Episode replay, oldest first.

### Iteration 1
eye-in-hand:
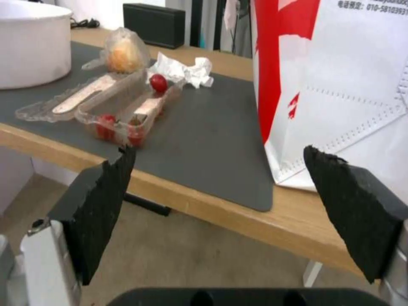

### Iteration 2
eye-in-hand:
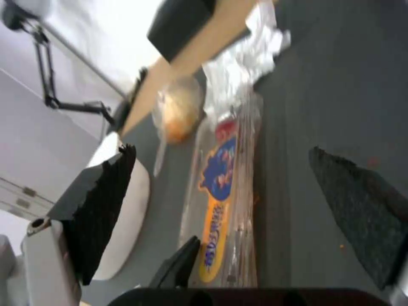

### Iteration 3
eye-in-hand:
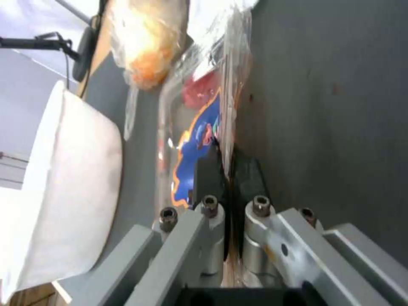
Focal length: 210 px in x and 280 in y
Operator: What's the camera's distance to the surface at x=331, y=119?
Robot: 119 millimetres.
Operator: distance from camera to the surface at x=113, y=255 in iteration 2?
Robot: 356 millimetres.
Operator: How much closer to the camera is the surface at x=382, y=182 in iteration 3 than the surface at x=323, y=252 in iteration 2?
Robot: 70 millimetres.
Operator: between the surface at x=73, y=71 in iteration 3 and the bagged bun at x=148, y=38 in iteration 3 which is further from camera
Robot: The surface at x=73, y=71 in iteration 3.
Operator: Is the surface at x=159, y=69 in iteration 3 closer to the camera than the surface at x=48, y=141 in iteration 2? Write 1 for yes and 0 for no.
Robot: 1
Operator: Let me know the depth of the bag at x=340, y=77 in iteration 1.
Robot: 210 millimetres.
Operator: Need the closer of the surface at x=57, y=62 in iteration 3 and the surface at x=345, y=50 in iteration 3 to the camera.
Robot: The surface at x=345, y=50 in iteration 3.
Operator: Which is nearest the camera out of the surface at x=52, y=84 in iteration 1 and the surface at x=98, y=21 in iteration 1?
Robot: The surface at x=52, y=84 in iteration 1.
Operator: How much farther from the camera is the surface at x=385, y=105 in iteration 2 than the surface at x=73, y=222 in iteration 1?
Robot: 102 millimetres.
